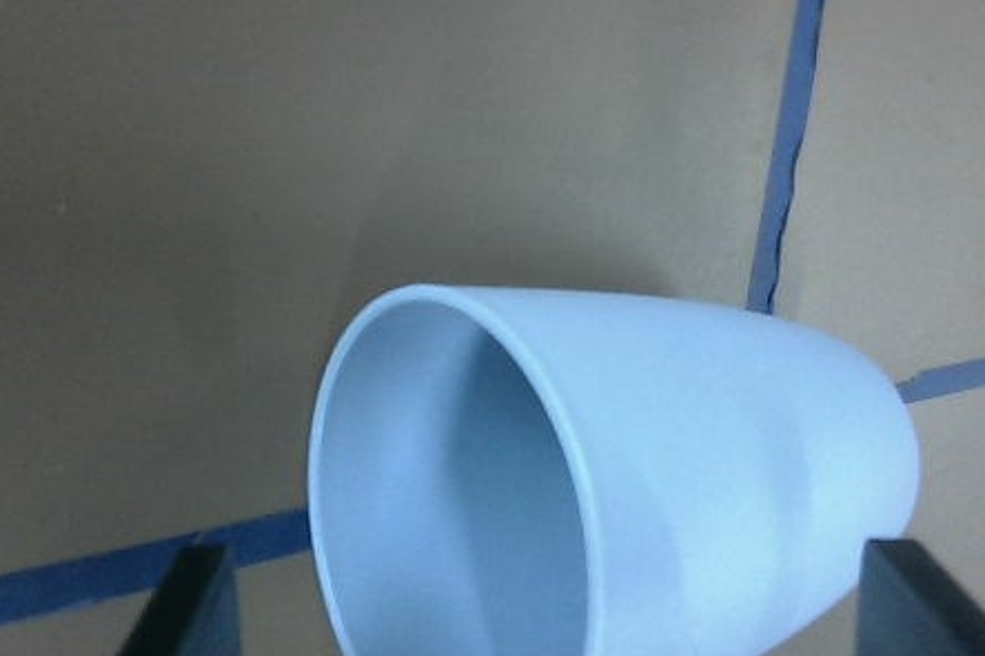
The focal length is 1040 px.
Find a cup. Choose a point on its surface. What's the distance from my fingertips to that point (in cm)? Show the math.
Where the fingertips would meet: at (545, 567), depth ≈ 15.9 cm
Cup: at (589, 497), depth ≈ 13.8 cm
Forward = object depth - fingertip depth = 13.8 - 15.9 = -2.1 cm
Right of the fingertips ≈ 0.4 cm
Down from the fingertips ≈ -1.4 cm
Total distance = sqrt(forward^2 + right^2 + down^2) = sqrt((-2.1)^2 + 0.4^2 + (-1.4)^2) = 2.6 cm
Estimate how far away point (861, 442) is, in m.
0.19
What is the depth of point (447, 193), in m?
0.20
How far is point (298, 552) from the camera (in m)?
0.20
